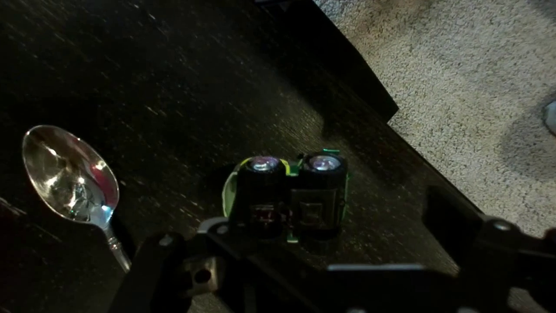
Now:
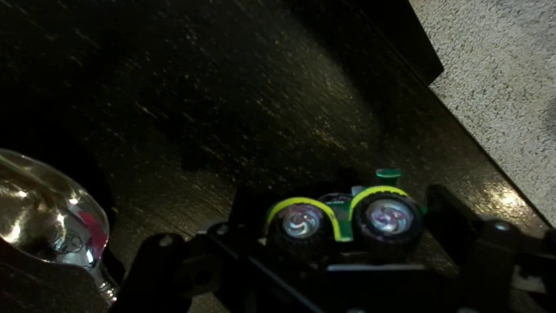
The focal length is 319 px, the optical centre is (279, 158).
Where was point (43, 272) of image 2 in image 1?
[64, 232]
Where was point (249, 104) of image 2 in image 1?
[224, 105]
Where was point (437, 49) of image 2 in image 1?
[394, 95]
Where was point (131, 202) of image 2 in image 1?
[135, 177]
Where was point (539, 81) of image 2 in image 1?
[488, 119]
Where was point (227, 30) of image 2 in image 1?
[207, 55]
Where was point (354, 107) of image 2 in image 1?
[301, 107]
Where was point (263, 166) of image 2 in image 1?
[236, 150]
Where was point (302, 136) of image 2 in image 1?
[263, 128]
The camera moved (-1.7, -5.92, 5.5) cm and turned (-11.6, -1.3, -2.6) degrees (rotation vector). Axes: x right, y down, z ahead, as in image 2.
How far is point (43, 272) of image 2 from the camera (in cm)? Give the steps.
Match in image 1: (64, 232)
Lens distortion: small
Without the rotation = (64, 232) rotated by (11.6, 1.3, 2.6) degrees = (77, 156)
Parallax in y = 156 − 272 = -116 px
Pixels from centre = 156 − 158 = -2 px
Depth = (focal length × move down − pixels from centre × move ahead) / parallax = (319 × (-5.92) − (-2) × 5.5) / (-116) = (-1888.48 − (-11)) / (-116) = -1877.48 / (-116) = 16.2 cm
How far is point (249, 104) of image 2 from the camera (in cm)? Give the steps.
Match in image 1: (224, 105)
Lens distortion: small
Without the rotation = (224, 105) rotated by (11.6, 1.3, 2.6) degrees = (233, 33)
Parallax in y = 33 − 104 = -71 px
Pixels from centre = 33 − 158 = -125 px
Depth = (focal length × move down − pixels from centre × move ahead) / parallax = (319 × (-5.92) − (-125) × 5.5) / (-71) = (-1888.48 − (-687.5)) / (-71) = -1200.98 / (-71) = 16.9 cm
